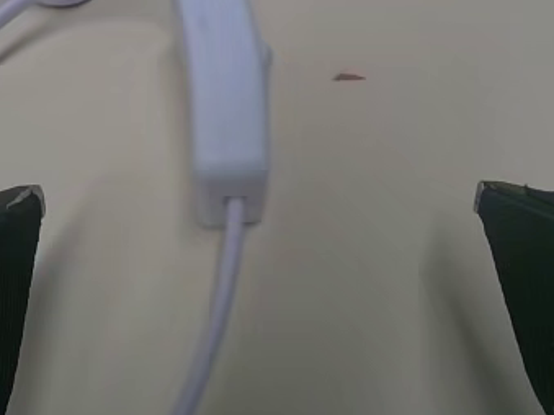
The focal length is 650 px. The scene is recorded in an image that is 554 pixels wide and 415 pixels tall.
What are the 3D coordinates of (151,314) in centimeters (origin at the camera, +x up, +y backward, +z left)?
(-2.0, -12.1, 2.4)

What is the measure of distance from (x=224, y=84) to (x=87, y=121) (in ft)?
0.148

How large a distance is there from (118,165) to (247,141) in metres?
0.039

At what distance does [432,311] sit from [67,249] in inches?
2.81

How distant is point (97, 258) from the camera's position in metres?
0.127

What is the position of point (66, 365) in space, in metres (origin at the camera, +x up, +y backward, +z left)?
(-0.028, -0.115, 0.038)

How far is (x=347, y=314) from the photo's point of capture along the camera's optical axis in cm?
12.2

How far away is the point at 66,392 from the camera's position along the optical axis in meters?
0.113

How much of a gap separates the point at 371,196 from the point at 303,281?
0.024 meters

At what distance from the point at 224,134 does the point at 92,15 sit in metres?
0.079

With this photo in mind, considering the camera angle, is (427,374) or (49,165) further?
(49,165)

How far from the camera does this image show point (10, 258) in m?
0.087

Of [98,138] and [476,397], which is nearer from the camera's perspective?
[476,397]

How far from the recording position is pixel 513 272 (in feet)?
0.320

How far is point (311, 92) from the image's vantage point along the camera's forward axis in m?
0.152

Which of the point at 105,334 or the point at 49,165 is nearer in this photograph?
the point at 105,334

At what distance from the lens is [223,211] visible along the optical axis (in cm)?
12.5

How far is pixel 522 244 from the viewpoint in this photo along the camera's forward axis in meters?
0.094

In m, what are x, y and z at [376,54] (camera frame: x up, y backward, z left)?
(0.038, -0.159, -0.024)

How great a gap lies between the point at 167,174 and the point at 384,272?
0.050m

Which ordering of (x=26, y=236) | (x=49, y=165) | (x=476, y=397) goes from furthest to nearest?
(x=49, y=165) > (x=476, y=397) > (x=26, y=236)

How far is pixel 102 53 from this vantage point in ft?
0.527

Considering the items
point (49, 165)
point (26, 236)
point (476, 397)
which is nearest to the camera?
point (26, 236)
